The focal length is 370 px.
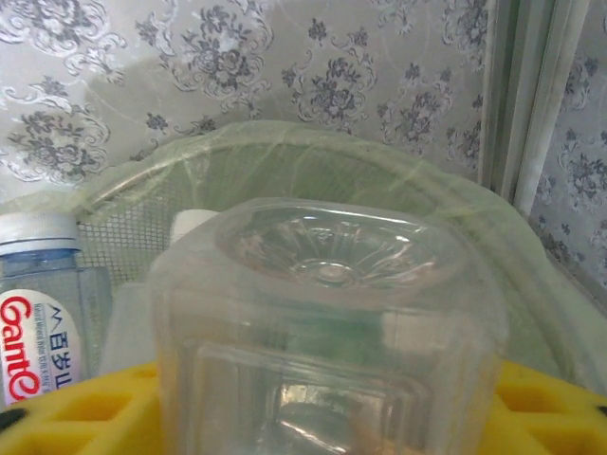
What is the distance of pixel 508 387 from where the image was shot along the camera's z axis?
0.231 feet

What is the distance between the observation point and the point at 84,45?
18.9 centimetres

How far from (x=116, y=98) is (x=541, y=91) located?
0.988 ft

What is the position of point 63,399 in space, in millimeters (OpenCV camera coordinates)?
(-44, 31, 66)

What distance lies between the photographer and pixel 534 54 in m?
0.26

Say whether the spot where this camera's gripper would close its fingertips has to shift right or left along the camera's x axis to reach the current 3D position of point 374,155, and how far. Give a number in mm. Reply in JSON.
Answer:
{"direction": "right", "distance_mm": 26}

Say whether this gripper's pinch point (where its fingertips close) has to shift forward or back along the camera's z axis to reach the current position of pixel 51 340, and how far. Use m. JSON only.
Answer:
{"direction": "forward", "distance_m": 0.058}

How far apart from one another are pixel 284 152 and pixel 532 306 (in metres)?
0.12

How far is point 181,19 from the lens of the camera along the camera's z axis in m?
0.20

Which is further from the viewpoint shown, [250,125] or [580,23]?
[580,23]

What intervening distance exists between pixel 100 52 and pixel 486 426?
23.0 cm

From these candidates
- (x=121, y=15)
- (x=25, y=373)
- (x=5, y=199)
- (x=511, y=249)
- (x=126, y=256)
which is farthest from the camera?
(x=5, y=199)

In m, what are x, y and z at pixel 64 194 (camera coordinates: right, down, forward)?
(-0.162, -0.022, 0.247)

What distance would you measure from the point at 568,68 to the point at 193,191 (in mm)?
269

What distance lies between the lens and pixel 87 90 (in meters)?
0.21

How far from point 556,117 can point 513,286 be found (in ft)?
0.86

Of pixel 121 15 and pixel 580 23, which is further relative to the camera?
pixel 580 23

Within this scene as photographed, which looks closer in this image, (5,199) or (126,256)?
(126,256)

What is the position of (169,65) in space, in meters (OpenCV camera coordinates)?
(-0.078, -0.093, 0.211)

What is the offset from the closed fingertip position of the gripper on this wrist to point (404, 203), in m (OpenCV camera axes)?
(0.037, -0.045, 0.049)

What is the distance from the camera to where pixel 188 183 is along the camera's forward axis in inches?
7.65

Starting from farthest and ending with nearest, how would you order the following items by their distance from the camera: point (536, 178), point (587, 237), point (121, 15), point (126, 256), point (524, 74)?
point (536, 178) > point (587, 237) > point (524, 74) > point (126, 256) > point (121, 15)

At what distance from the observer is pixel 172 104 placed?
9.01 inches

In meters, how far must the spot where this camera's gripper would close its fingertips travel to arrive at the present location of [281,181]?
0.11

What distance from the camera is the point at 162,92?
22.1 centimetres

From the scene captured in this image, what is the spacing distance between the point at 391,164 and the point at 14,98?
20.1cm

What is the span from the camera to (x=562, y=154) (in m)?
0.32
